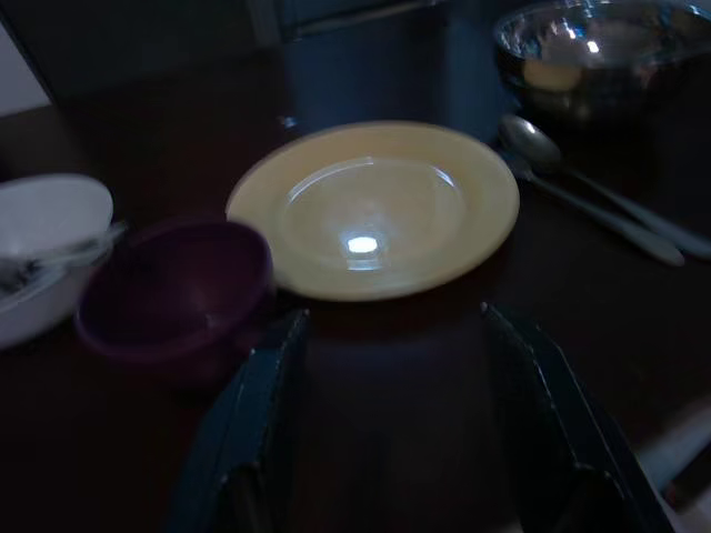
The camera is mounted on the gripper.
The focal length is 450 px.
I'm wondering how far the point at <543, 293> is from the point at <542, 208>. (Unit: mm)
84 mm
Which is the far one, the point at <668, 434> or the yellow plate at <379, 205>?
The yellow plate at <379, 205>
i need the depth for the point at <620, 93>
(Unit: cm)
33.0 cm
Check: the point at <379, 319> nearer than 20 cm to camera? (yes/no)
No
